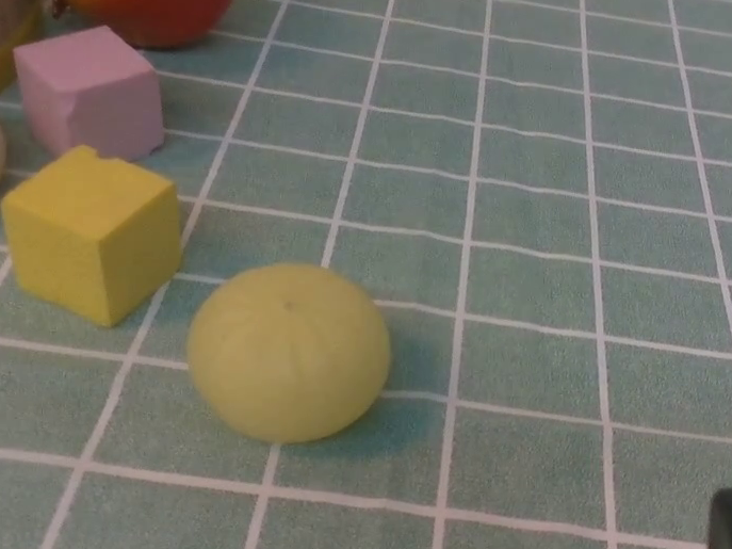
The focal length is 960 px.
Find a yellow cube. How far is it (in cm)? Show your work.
Pixel: (92, 214)
Endpoints: (6, 195), (175, 270)
Span in pixels = √((175 - 6)² + (270 - 195)²) = 185 px
Actual span ≈ 5.4 cm
Depth = focal length × actual span / span in pixels = 960 × 5.4 / 185 = 28.0 cm
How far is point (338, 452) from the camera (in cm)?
27.4
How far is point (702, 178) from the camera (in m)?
0.404
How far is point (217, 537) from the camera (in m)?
0.249
